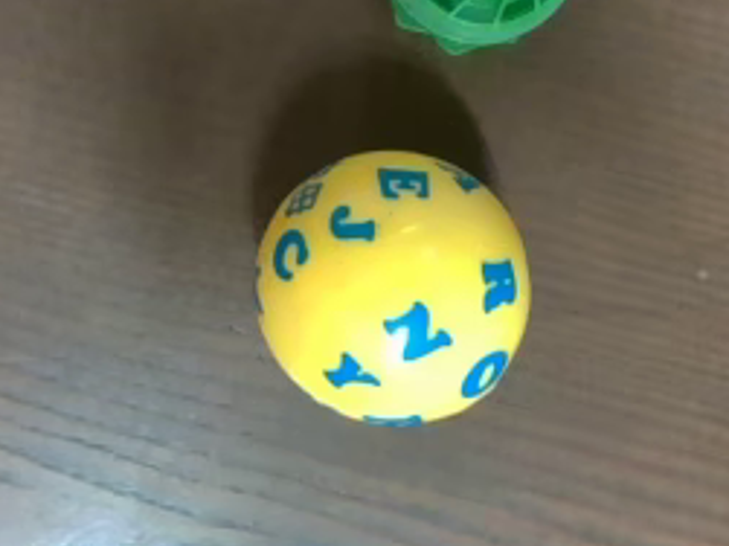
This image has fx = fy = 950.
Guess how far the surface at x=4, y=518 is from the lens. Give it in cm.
24.9 centimeters
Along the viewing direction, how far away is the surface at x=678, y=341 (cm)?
27.6 centimeters
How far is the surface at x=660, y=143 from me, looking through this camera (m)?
0.276 meters
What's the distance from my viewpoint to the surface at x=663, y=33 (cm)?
27.7 centimeters
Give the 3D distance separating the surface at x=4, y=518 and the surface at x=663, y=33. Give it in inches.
9.0 inches
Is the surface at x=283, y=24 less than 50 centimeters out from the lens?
yes
